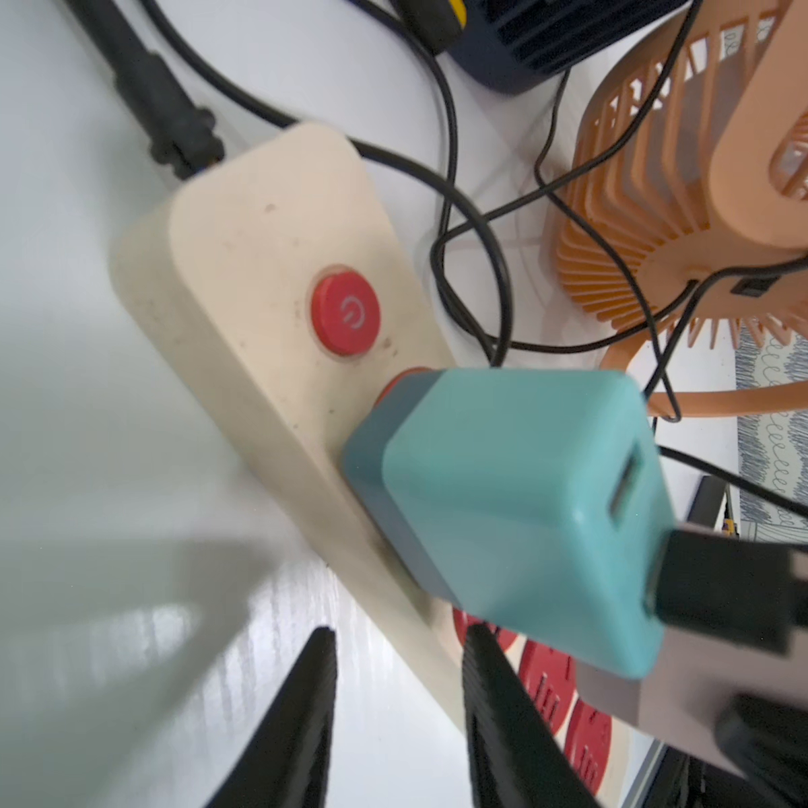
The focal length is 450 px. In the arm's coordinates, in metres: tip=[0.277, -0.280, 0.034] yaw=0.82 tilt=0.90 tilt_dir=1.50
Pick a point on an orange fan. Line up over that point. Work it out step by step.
Orange fan: at (757, 158)
Where the gripper would land: (321, 609)
Offset right in the image ≈ 0.092 m
Offset up in the image ≈ 0.114 m
Image right, in the arm's axes = (cos(yaw), sin(yaw)) = (cos(0.82), sin(0.82)) = (0.682, 0.731)
Image up, in the arm's axes = (-sin(yaw), cos(yaw)) = (-0.731, 0.682)
Move = offset right · image right + offset up · image up = 0.092 · (0.682, 0.731) + 0.114 · (-0.731, 0.682) = (-0.021, 0.145) m
Target = tip + move = (0.277, -0.280) + (-0.021, 0.145) = (0.256, -0.135) m
Distance to move = √((-0.021)² + 0.145²) = 0.147 m
Lined up already (within 0.02 m)? 0.147 ≥ 0.02, so no
